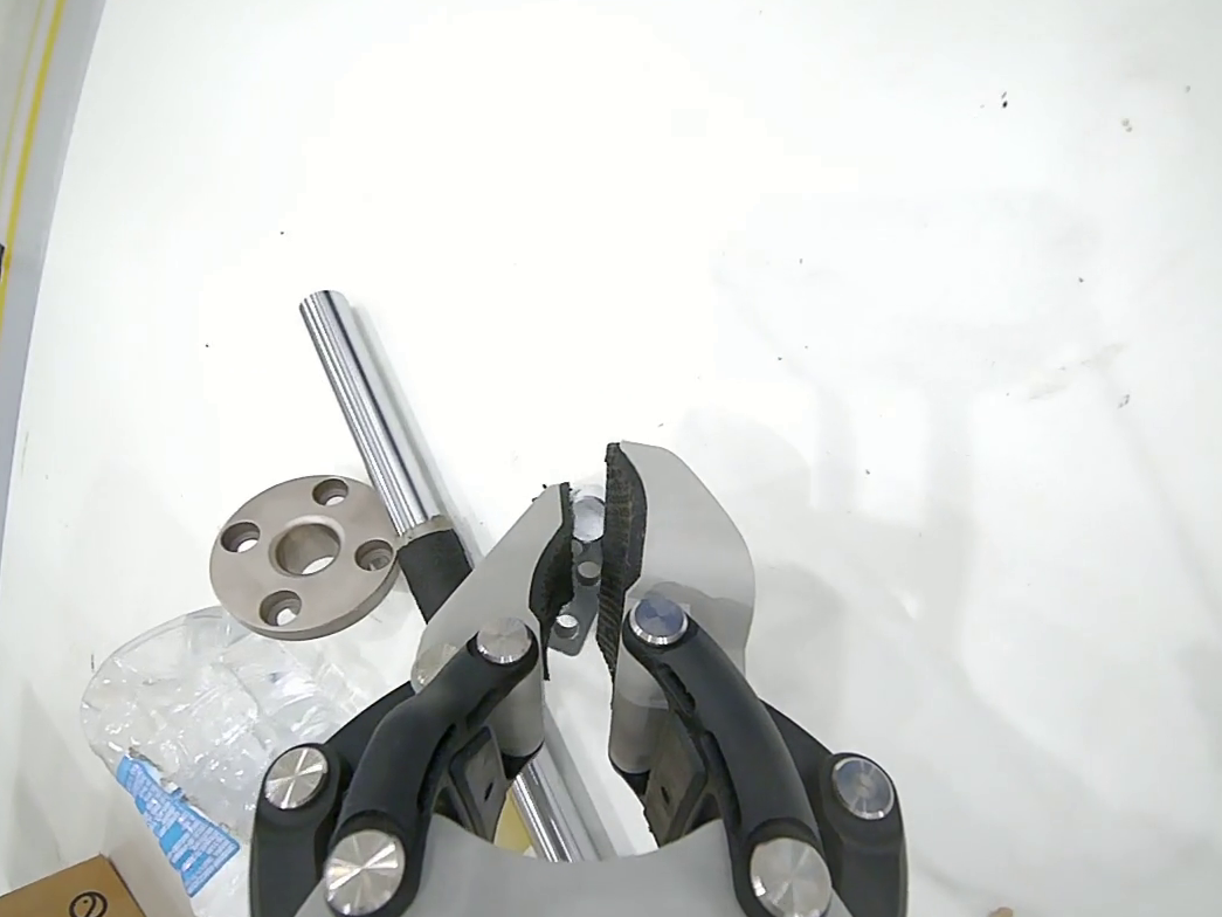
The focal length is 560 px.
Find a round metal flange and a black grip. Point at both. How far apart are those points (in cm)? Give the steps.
Round metal flange: pixel (303, 560), depth ≈ 17.8 cm
Black grip: pixel (433, 564), depth ≈ 16.3 cm
Difference in the image plane ≈ 4.4 cm
Depth difference = 17.8 - 16.3 = 1.5 cm
Distance = sqrt(difference in the image plane^2 + depth difference^2) = sqrt(4.4^2 + 1.5^2) = 4.6 cm
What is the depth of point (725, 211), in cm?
13.0
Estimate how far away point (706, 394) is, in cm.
13.6
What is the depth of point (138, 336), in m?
0.266
